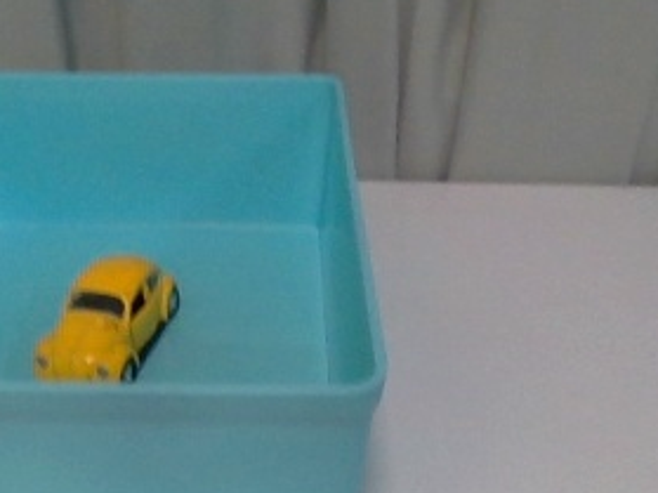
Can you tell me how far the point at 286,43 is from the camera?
24.57 inches

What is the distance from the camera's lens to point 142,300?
468mm

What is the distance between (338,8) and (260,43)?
0.06 metres

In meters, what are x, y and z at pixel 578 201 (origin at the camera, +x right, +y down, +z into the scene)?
(0.189, -0.033, 0.734)

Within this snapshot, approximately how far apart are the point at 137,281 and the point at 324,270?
0.439 feet

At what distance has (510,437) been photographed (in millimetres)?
485

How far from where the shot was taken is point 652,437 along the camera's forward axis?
0.49 m

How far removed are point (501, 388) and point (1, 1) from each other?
0.39m

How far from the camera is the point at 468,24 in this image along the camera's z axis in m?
0.64

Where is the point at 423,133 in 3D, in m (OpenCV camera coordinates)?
(0.065, -0.079, 0.671)

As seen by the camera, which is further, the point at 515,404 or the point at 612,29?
the point at 612,29

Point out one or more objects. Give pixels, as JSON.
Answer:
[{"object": "bin", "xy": [36, 458]}]

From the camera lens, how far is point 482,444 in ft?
1.57

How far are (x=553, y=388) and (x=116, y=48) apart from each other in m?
0.36

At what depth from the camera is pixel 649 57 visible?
64.6 centimetres

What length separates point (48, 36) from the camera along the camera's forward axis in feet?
1.99
